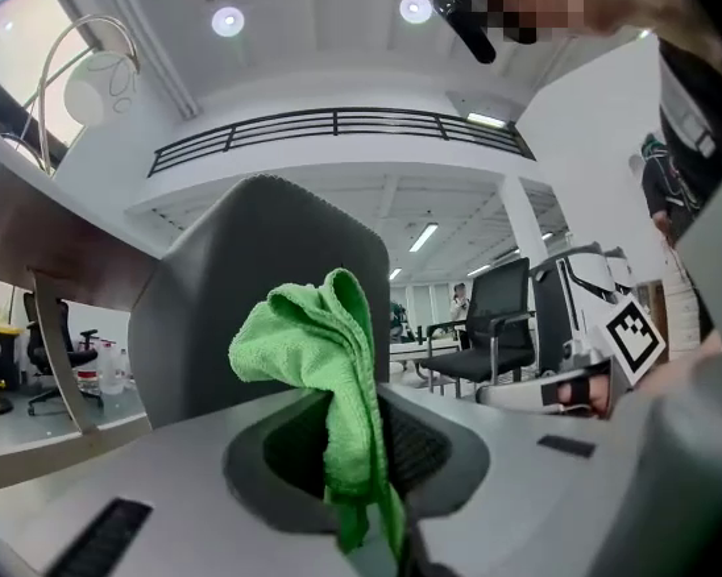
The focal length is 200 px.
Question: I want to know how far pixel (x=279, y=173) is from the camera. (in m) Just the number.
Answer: 1.9

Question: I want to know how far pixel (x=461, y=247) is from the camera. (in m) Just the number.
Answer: 5.2

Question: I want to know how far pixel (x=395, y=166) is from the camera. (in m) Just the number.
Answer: 2.0

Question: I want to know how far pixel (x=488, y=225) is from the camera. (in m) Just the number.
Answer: 4.1

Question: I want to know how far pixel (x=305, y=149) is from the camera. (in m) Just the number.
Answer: 1.9

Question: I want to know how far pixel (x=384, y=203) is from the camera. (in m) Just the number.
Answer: 2.9

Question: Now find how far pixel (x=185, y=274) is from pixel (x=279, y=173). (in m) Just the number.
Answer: 2.3

